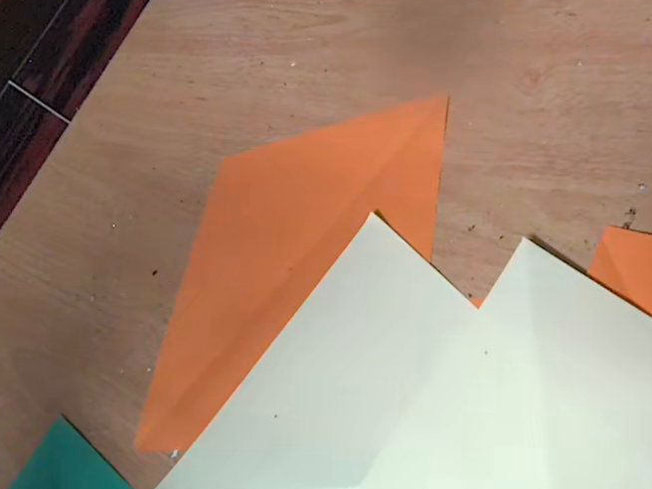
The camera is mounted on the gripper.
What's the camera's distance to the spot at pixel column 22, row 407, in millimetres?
516 mm.
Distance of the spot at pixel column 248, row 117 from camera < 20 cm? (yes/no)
No.
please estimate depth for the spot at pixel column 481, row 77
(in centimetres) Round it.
38 cm.
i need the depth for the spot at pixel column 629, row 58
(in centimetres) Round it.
32 cm.
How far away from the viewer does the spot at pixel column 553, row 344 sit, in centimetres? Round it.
28 cm.
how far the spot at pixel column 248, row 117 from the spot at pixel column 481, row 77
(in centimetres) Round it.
20 cm.
